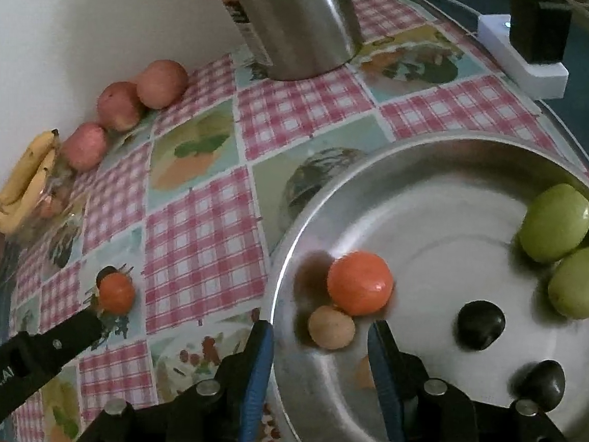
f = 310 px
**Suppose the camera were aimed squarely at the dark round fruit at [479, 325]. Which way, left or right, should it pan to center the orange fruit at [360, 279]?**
left

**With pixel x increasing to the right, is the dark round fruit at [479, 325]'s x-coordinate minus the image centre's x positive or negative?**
positive

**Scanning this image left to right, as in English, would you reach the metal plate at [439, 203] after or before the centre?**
after

